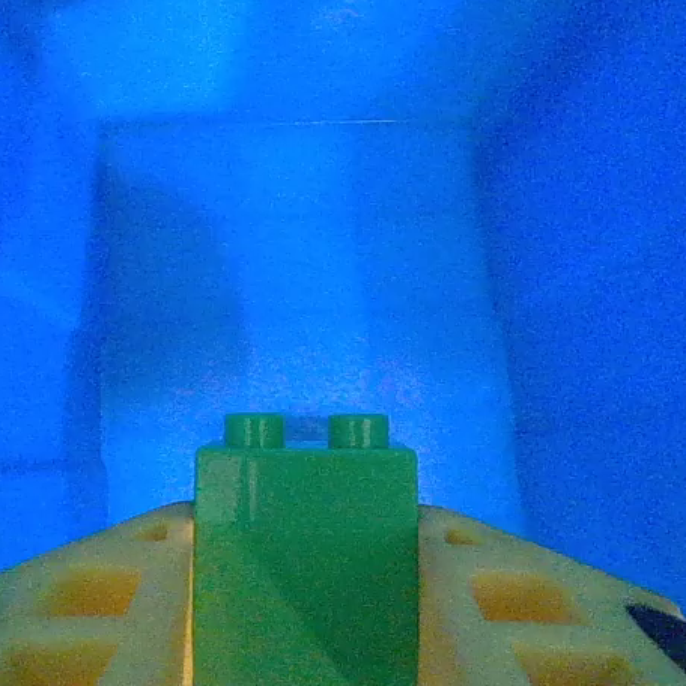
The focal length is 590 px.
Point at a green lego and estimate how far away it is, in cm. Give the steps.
Pixel: (304, 573)
Edge pixels: (194, 549), (417, 549)
Span in the image = 417 - 194 = 223 px
True span ~ 3.0 cm
Distance from the camera = focal length * true span / span in the image = 590 * 3.0 / 223 = 7.9 cm
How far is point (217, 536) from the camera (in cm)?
8.0
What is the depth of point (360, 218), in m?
0.196
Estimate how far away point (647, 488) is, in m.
0.127
